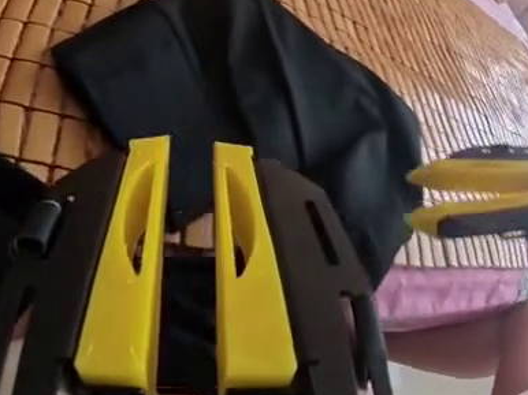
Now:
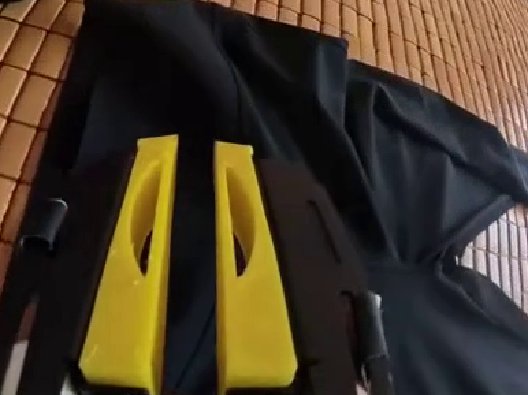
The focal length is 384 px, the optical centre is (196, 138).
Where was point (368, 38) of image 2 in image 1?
out of view
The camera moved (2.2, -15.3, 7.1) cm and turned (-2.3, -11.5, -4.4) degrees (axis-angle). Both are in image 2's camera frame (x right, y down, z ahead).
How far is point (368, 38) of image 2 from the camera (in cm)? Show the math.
Match in image 1: out of view, so can't triangulate
Estimated depth ≈ 40.2 cm
